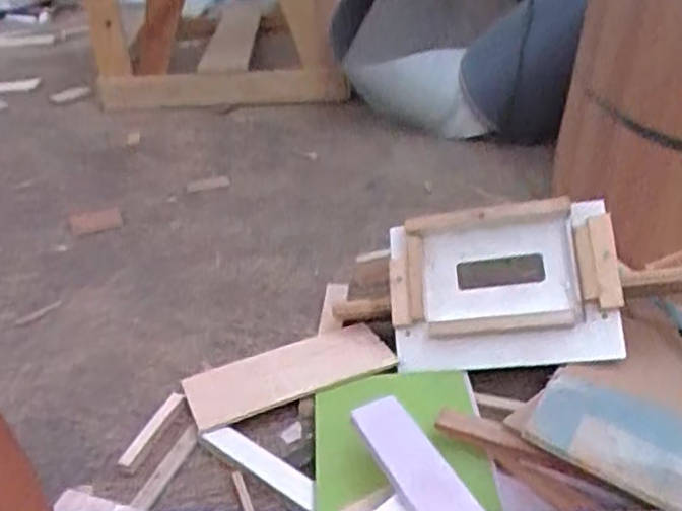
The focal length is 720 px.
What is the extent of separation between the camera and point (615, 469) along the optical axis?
0.59m

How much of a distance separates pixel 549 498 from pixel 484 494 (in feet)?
0.22

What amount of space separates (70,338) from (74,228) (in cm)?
33.0

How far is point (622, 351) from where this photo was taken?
82.1cm

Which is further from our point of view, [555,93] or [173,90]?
[173,90]

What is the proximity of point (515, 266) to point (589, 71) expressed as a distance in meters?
0.38

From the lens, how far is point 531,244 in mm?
872

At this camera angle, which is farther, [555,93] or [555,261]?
[555,93]

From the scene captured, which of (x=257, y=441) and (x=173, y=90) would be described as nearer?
(x=257, y=441)

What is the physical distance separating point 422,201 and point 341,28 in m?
0.46

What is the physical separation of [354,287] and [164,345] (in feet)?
0.95

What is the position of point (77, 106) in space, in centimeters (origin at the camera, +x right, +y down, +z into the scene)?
(-63.1, -35.6, 173.4)

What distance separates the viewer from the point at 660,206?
40.53 inches

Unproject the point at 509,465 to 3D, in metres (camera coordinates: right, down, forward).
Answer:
(0.172, 0.215, 0.738)

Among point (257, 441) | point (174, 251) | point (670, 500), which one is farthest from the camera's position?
point (174, 251)

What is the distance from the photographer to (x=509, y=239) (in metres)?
0.88

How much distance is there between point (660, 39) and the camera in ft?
3.00

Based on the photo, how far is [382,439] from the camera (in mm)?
701

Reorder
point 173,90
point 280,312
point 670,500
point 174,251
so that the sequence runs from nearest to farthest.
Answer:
point 670,500 → point 280,312 → point 174,251 → point 173,90

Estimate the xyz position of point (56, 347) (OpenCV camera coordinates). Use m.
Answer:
(-0.391, 0.126, 0.993)

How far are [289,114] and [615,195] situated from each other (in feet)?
2.91

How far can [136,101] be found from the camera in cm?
170.1

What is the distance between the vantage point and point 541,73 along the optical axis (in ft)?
4.61
